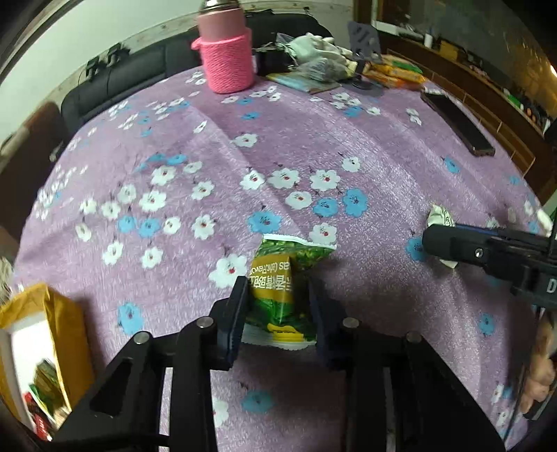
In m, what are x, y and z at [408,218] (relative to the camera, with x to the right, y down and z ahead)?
(0.107, -0.009, 0.150)

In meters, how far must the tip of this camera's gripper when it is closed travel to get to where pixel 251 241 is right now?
0.035

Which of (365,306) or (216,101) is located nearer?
(365,306)

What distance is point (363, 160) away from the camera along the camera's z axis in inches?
7.14

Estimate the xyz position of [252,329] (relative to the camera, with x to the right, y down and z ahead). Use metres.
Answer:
(-0.012, 0.052, 0.102)

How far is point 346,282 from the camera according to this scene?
129 millimetres

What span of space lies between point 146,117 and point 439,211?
40.7 centimetres

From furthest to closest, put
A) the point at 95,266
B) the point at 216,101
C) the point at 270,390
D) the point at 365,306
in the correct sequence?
the point at 216,101
the point at 95,266
the point at 365,306
the point at 270,390

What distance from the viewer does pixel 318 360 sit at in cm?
10.5

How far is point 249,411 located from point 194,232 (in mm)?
129

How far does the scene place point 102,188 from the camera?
0.192m

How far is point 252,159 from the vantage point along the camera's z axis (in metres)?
0.186

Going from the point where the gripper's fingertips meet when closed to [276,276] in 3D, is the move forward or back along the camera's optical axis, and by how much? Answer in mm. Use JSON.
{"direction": "back", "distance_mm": 27}

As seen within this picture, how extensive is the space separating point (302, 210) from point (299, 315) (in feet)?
0.267

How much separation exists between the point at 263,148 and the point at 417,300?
18.3 cm

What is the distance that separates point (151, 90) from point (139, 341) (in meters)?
0.509

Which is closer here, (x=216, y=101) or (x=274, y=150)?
(x=274, y=150)

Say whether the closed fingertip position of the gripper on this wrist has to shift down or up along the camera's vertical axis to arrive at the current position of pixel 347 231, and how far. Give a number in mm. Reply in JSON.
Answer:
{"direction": "up", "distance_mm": 33}

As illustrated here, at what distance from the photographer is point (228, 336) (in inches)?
2.81

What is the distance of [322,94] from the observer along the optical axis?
0.259 m

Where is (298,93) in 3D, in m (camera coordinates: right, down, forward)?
(0.031, -0.188, 0.251)

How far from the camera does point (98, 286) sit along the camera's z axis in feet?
0.430

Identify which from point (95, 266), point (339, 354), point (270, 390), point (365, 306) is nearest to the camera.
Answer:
point (339, 354)

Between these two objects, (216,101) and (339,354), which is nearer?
(339,354)

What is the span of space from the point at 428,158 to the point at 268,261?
211 mm

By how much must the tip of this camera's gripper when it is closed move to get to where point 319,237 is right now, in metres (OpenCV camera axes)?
(0.030, -0.029, 0.016)

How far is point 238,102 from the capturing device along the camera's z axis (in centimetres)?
26.1
